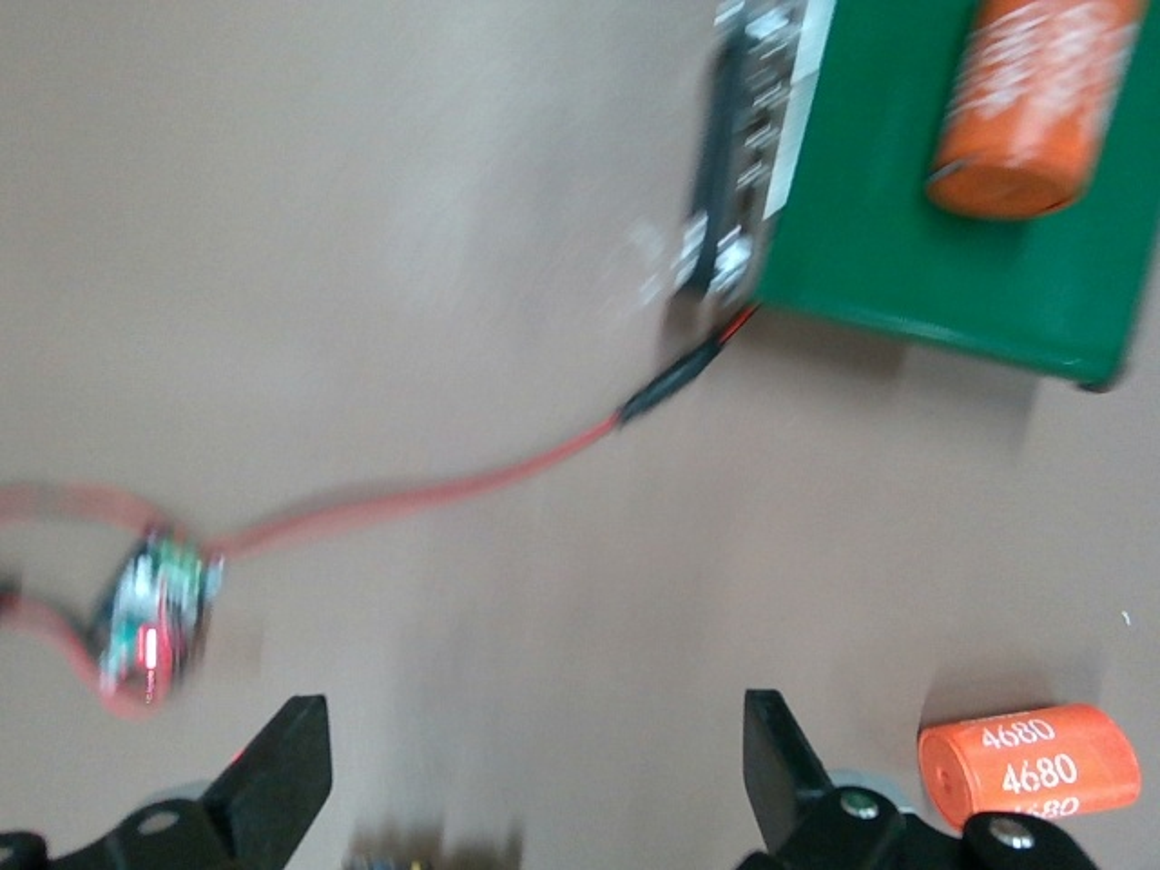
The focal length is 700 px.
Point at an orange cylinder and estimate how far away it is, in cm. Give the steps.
Location: (1044, 62)
Endpoints: (959, 78), (1106, 124)
Size in pixels = sqrt((1106 - 959)^2 + (124 - 78)^2) = 154 px
Real size: about 5.1 cm
Depth = focal length * real size / size in pixels = 700 * 5.1 / 154 = 23.2 cm
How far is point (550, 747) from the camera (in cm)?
33.0
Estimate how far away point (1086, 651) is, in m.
0.354
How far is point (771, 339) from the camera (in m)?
0.326
